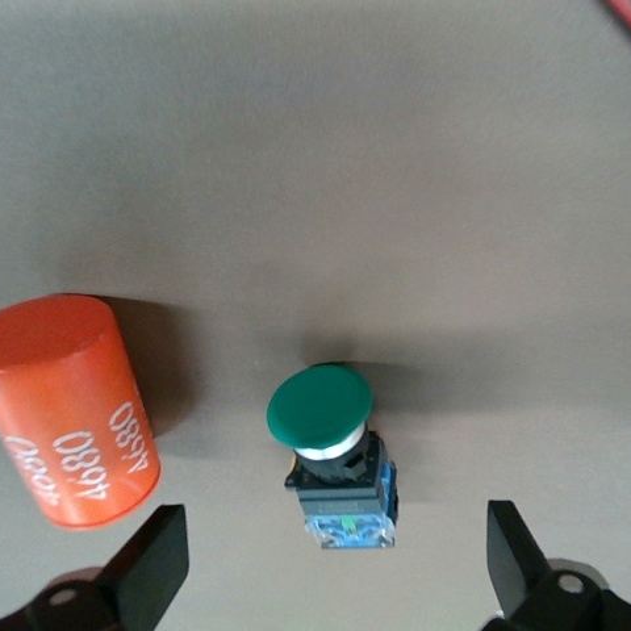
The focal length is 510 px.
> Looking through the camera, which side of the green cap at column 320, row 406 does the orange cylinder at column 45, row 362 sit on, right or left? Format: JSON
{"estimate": "left"}
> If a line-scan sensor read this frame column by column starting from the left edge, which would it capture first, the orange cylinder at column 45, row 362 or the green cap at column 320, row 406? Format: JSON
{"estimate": "the orange cylinder"}
